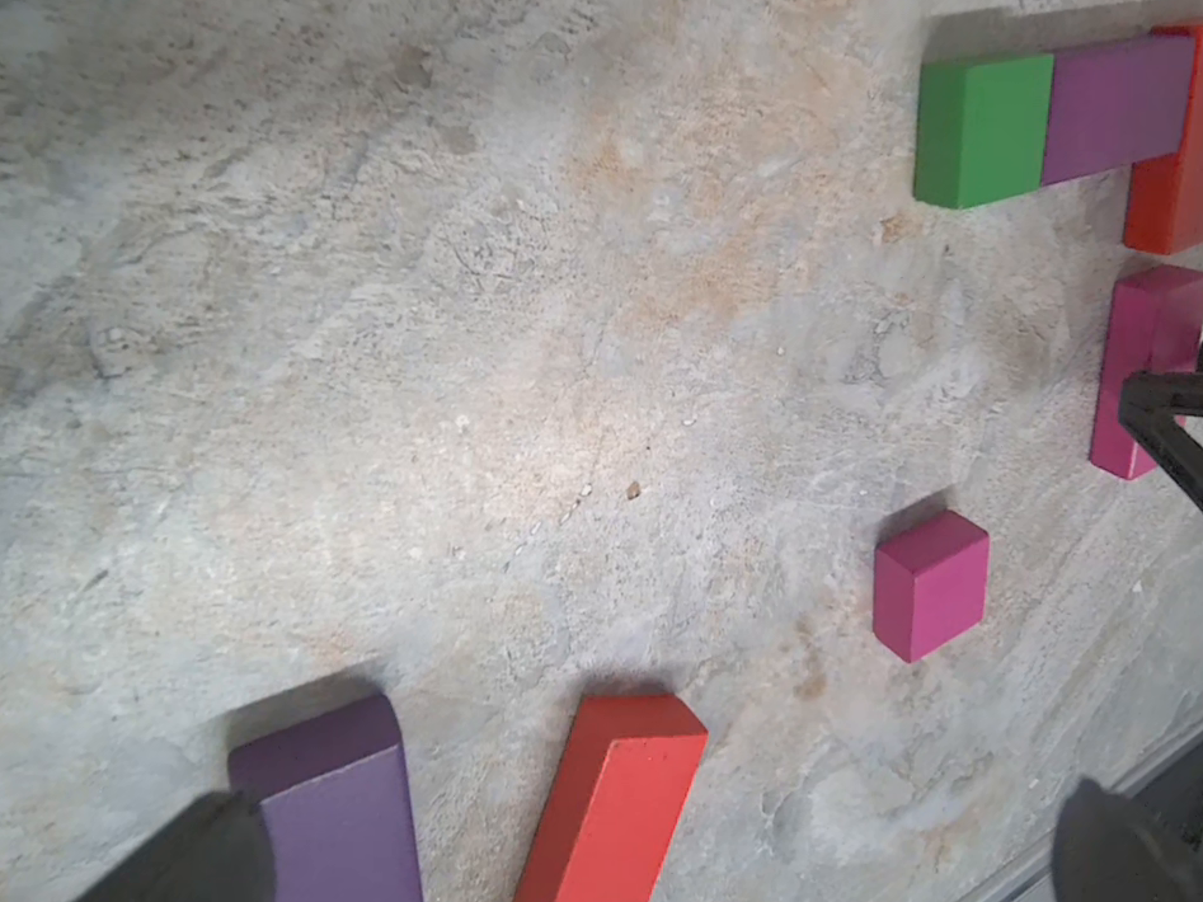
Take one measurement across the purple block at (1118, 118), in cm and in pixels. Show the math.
True size ≈ 3.1 cm
Opposite edges: (1105, 45), (1127, 165)
Apparent size = √((1127 - 1105)² + (165 - 45)²) = 122 px
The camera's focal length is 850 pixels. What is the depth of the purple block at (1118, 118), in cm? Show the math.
Depth = focal length × true size / apparent size = 850 × 3.1 / 122 = 21.6 cm
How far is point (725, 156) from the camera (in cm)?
17.5
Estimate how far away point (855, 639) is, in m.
0.244
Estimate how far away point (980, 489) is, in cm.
25.5
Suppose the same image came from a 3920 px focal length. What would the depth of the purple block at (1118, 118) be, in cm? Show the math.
Depth = focal length × true size / apparent size = 3920 × 3.1 / 122 = 99.6 cm
